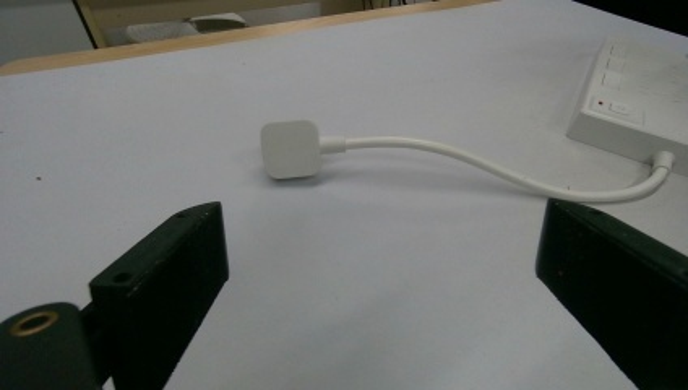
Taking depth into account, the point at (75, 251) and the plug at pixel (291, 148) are 13.0 cm apart.
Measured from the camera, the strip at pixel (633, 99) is 28.7 cm away.
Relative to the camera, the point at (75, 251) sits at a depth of 18.5 cm.
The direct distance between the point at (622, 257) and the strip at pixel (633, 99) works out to 29.9 cm.
